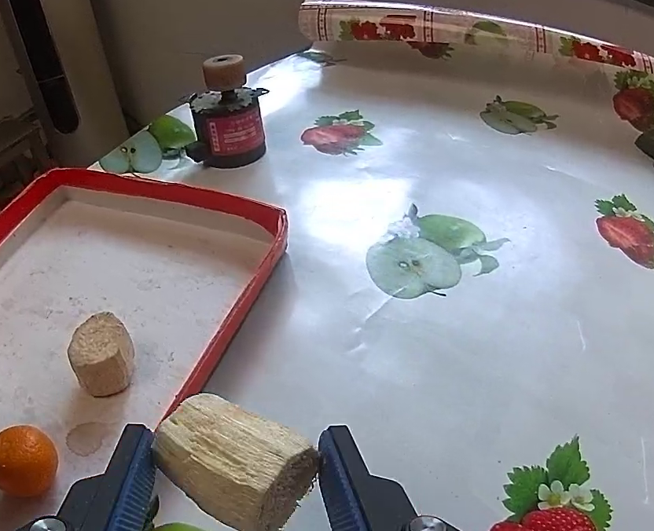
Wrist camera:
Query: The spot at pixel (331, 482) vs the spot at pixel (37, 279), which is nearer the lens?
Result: the spot at pixel (331, 482)
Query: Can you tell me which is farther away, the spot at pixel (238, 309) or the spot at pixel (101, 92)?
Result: the spot at pixel (101, 92)
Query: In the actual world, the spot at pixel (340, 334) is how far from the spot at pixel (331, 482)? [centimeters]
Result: about 16.2 centimetres
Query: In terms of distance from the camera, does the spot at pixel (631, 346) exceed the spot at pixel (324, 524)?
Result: yes
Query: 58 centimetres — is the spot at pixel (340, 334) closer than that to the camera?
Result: yes
